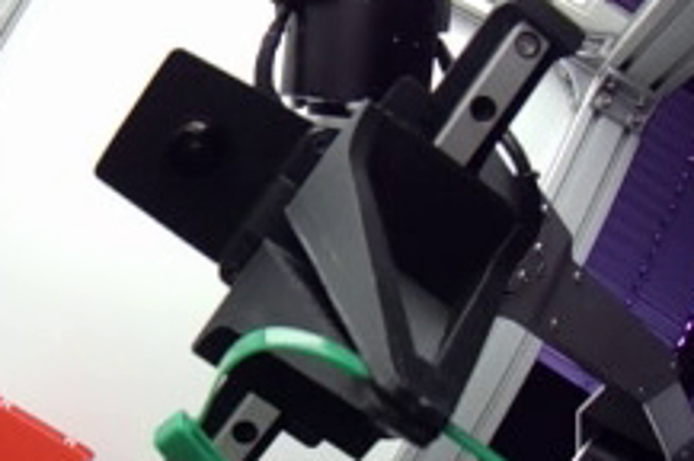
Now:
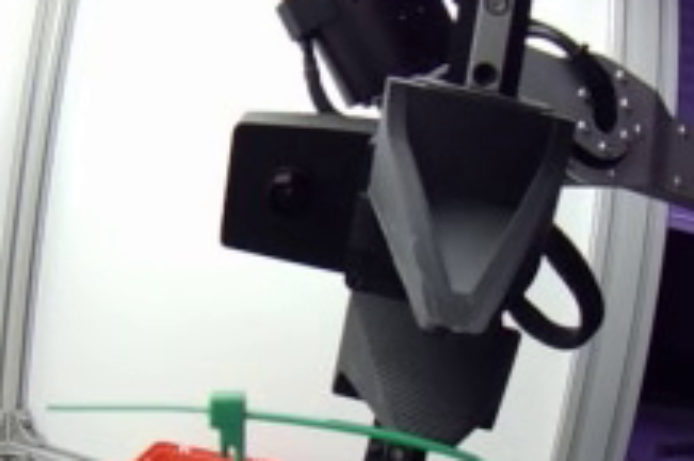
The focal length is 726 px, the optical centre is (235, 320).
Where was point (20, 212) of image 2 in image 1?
out of view
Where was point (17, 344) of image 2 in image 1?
out of view
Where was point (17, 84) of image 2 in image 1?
out of view
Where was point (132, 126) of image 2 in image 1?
[70, 78]
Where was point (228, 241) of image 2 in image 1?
moved
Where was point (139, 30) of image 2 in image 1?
out of view
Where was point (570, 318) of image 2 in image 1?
hidden
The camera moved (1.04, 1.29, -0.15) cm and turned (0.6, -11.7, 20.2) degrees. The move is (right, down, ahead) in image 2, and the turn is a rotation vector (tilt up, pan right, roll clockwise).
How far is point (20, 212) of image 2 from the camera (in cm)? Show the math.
Match in image 1: out of view, so can't triangulate
Depth by eye ≈ 92.5 cm
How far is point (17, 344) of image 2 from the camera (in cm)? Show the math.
Match in image 1: out of view, so can't triangulate
Depth by eye ≈ 95.1 cm
